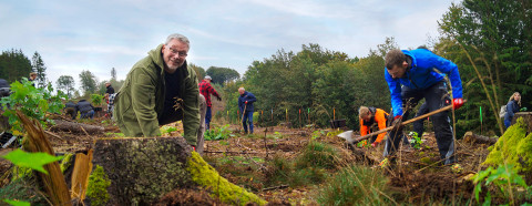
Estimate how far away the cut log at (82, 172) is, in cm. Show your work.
Edge pixels: (90, 149), (80, 201)
Real size: about 33.2 cm
Apparent size = sqrt((90 - 80)^2 + (201 - 149)^2) = 53 px
Focal length: about 360 px
Depth = focal length * real size / apparent size = 360 * 33.2 / 53 = 225.5 cm
